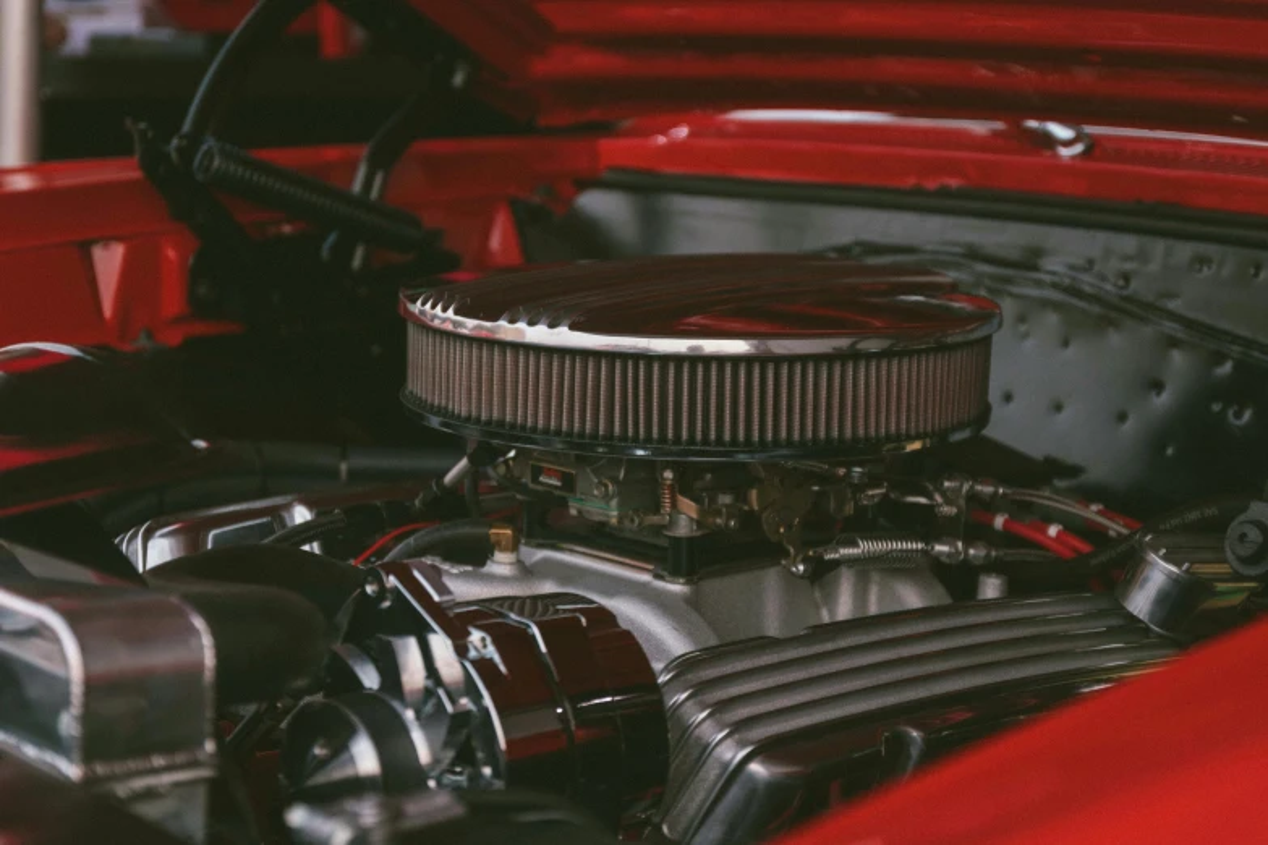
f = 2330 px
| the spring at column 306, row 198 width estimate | 0.03 metres |
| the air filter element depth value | 1.30 metres |
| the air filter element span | 0.33 metres |
